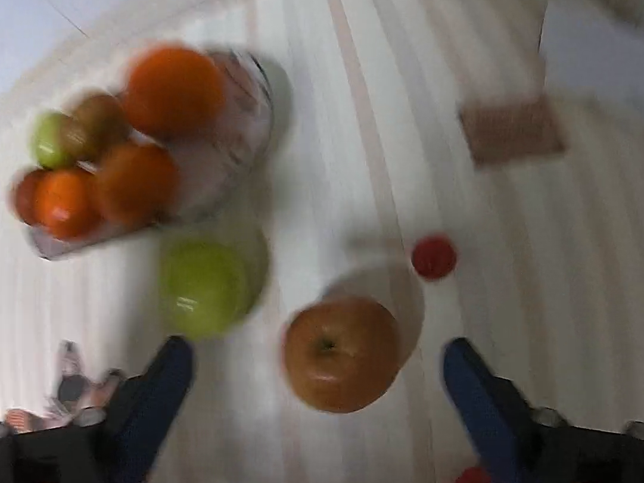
Tell me how wide the reddish apple at 341,353 is.
(A) 3.0 centimeters
(B) 12.1 centimeters
(C) 6.0 centimeters
Answer: C
What's the distance to the striped cloth at 529,255 from the camera position?
(A) 20.3 centimeters
(B) 7.9 centimeters
(C) 4.9 centimeters
(D) 12.7 centimeters
Answer: A
Using depth, how far is the striped cloth at 529,255 from the blurry green fruit at 206,288?
(A) 9.6 centimeters
(B) 19.5 centimeters
Answer: B
If you measured from the camera, would the blurry green fruit at 206,288 or the reddish apple at 341,353 be closer?
(A) the blurry green fruit
(B) the reddish apple
Answer: B
